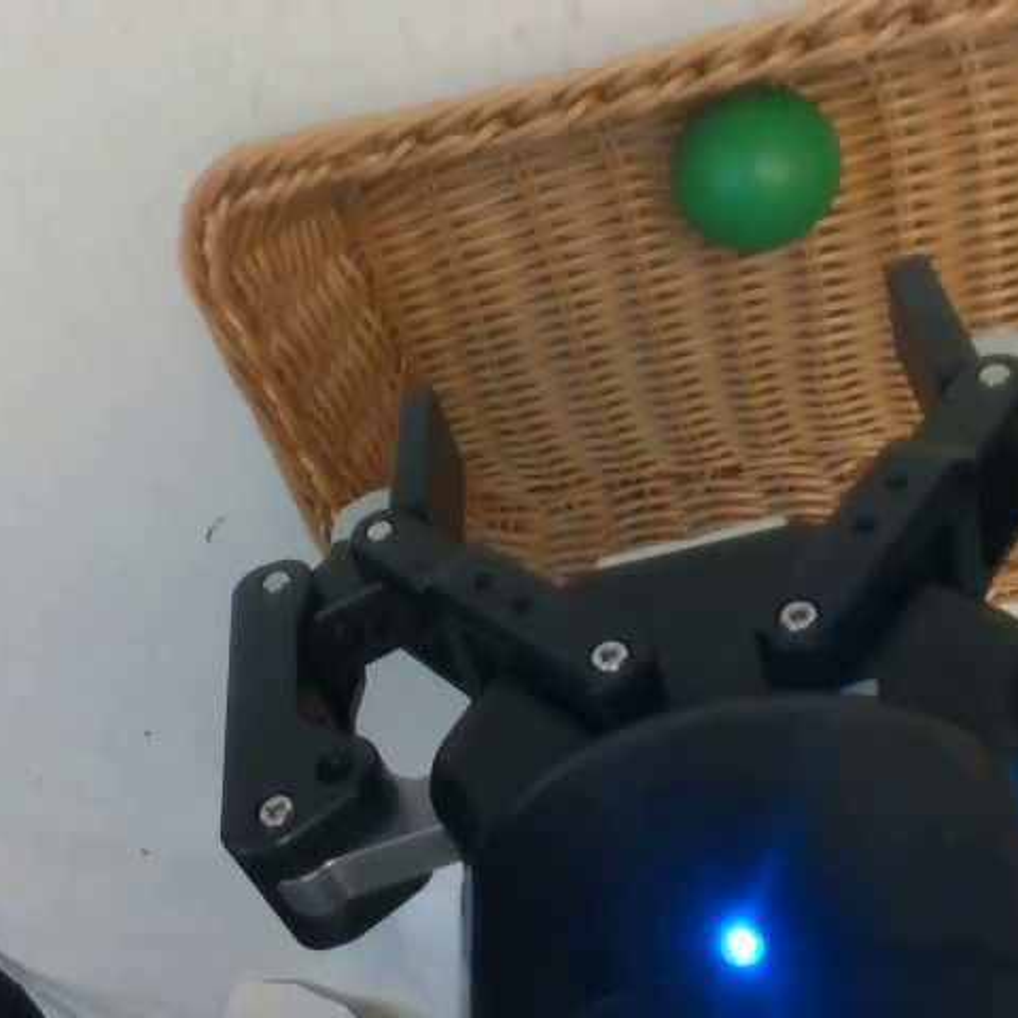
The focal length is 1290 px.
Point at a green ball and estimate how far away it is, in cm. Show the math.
Location: (758, 164)
Opposite edges: (676, 196), (837, 142)
Size in the image = √((837 − 676)² + (196 − 142)²) = 170 px
Actual size ≈ 4.3 cm
Depth = focal length × actual size ÷ size in the image = 1290 × 4.3 ÷ 170 = 32.6 cm
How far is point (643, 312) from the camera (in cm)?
40.6
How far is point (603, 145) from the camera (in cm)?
37.5
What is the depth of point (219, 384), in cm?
45.9
